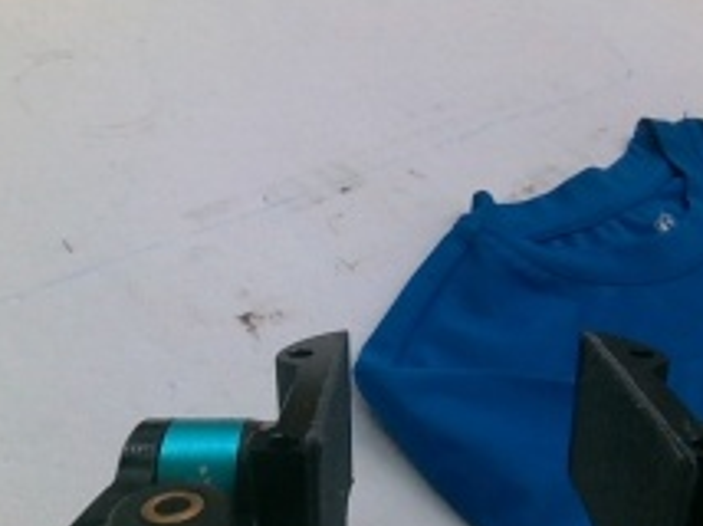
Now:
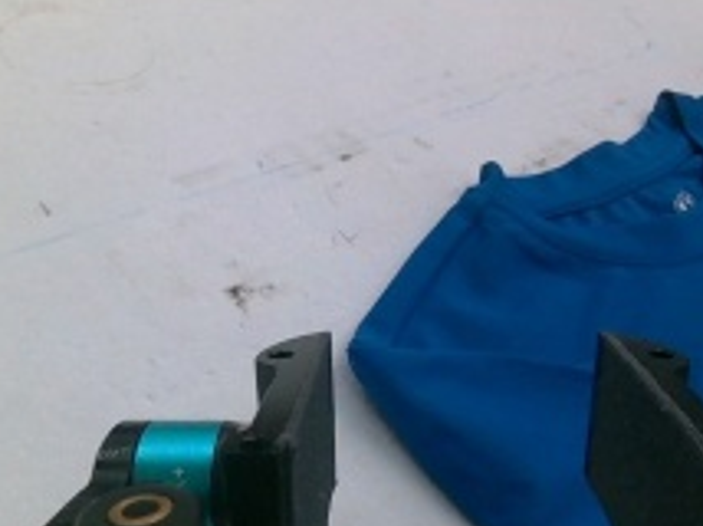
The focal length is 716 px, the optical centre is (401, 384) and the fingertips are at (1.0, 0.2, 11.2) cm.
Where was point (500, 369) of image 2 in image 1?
[496, 385]
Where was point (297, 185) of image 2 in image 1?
[300, 217]
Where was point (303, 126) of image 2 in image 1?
[304, 161]
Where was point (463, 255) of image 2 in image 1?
[458, 279]
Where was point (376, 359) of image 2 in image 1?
[379, 379]
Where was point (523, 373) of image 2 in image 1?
[517, 387]
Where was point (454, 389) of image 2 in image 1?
[454, 404]
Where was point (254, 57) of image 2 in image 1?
[256, 97]
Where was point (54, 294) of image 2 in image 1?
[79, 325]
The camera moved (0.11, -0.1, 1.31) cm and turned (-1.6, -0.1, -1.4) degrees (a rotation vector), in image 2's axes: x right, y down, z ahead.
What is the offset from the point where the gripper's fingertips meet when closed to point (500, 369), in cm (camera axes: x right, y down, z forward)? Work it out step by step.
Same point in image 1: (496, 385)
Lens distortion: small
Without the rotation = (496, 385) rotated by (1.6, 0.1, 1.4) degrees = (497, 367)
Parallax in x = 497 - 500 = -3 px, too small to triangulate
Depth ~ 18.3 cm
Right of the camera = (x - centre x) * depth / focal length = (500 - 401) * 18.3 / 716 = 2.5 cm
Down from the camera = (y - centre y) * depth / focal length = (369 - 384) * 18.3 / 716 = -0.4 cm
From the fingertips = (right, down, depth) - fingertips = (2.5, -0.4, 18.3) - (1.0, 0.2, 11.2) = (1.5, -0.6, 7.1) cm
Would the fingertips close on that exact spot? no
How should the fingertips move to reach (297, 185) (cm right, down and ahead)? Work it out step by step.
Same point in image 1: (300, 217)
Lens distortion: small
Without the rotation = (300, 217) rotated by (1.6, 0.1, 1.4) degrees = (305, 193)
Parallax in x = 305 - 297 = 8 px, too small to triangulate
Depth ~ 22.4 cm
Right of the camera = (x - centre x) * depth / focal length = (297 - 401) * 22.4 / 716 = -3.3 cm
Down from the camera = (y - centre y) * depth / focal length = (185 - 384) * 22.4 / 716 = -6.2 cm
From the fingertips = (right, down, depth) - fingertips = (-3.3, -6.2, 22.4) - (1.0, 0.2, 11.2) = (-4.3, -6.4, 11.2) cm
Would the fingertips close on that exact spot? no
